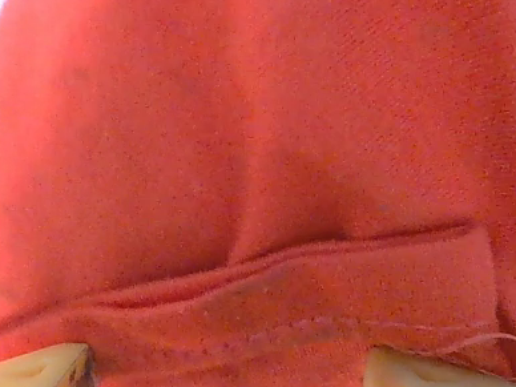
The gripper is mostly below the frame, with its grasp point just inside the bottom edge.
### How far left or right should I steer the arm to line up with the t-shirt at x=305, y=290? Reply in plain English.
The lateral shift required before the jaws line up with the t-shirt at x=305, y=290 is 0.5 inches right.

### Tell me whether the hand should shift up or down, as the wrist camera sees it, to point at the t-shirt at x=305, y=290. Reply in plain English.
To face the t-shirt at x=305, y=290 head-on, the arm should shift in its camera frame up.

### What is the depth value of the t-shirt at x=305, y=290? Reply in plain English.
The camera is separated from the t-shirt at x=305, y=290 by 3.2 inches.

